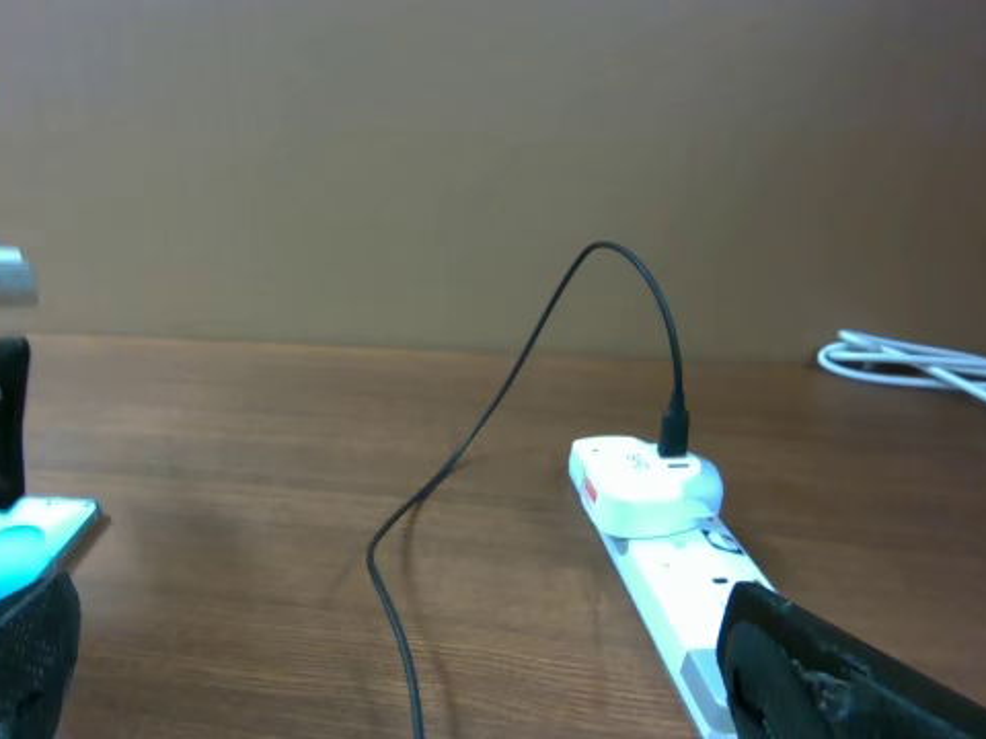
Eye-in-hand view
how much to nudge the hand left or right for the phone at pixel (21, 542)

The left-right offset of the phone at pixel (21, 542) with respect to the end effector is 21.8 centimetres to the left.

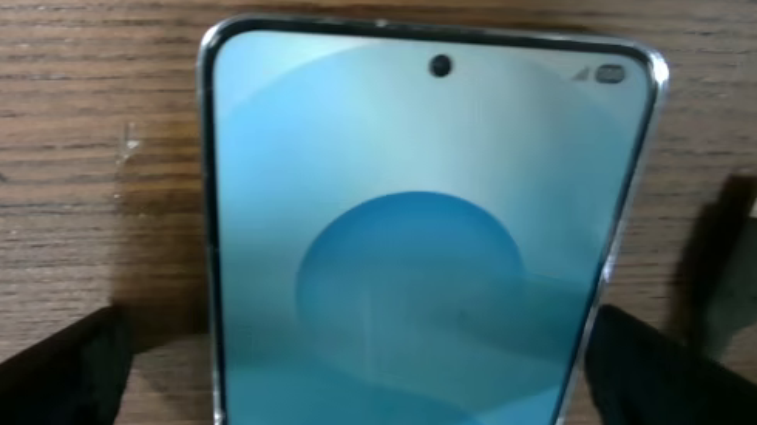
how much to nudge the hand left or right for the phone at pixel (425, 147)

The left-right offset of the phone at pixel (425, 147) with respect to the end effector is 1.1 centimetres to the right.

